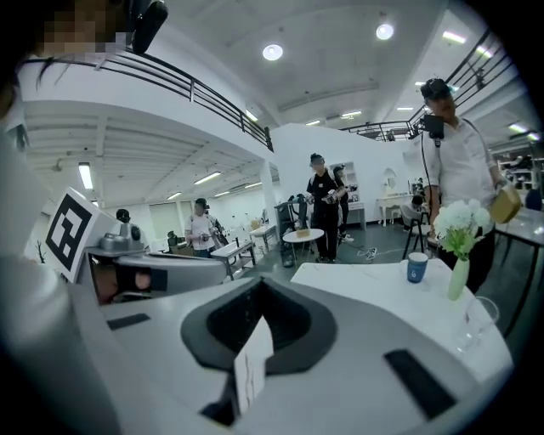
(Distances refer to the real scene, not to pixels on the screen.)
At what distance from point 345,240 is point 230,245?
2.380 m

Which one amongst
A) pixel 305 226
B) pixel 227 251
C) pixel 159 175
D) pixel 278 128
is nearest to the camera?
pixel 227 251

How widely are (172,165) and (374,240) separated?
16.366 ft

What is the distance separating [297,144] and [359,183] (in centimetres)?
218.8

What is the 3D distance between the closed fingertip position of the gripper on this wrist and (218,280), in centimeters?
4.1

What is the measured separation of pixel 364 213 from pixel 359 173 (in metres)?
1.159

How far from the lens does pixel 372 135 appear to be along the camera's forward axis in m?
3.503

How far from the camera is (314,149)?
3.446 m

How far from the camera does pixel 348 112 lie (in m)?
3.883

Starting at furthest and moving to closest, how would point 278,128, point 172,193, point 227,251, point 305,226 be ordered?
point 172,193 → point 278,128 → point 305,226 → point 227,251

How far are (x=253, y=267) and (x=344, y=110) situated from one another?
21.661 ft

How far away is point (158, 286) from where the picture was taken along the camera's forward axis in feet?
0.265

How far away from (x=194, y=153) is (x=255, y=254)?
278.2 cm

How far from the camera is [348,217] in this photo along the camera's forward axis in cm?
334.1

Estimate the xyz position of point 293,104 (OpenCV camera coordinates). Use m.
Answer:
(1.237, -4.932, 4.455)

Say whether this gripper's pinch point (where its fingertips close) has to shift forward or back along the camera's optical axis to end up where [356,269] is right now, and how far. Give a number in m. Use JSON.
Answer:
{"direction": "forward", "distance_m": 0.369}

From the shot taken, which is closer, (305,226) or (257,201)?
(305,226)

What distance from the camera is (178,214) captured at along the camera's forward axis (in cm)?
516.4

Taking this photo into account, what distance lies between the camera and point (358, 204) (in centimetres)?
303.6

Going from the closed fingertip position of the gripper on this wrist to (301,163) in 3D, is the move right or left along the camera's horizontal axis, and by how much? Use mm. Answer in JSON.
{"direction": "right", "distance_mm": 1093}

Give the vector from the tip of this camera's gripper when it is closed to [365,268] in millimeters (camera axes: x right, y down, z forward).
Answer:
(455, 175, 355)

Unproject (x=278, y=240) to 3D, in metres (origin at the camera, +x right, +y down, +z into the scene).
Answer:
(0.359, 0.644, 3.497)

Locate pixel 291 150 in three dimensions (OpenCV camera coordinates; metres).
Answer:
(0.832, -2.070, 3.702)

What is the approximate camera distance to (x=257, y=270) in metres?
2.193

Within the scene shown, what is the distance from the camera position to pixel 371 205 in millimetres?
3025

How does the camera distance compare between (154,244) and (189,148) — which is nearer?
(189,148)

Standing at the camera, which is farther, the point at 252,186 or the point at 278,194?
the point at 252,186
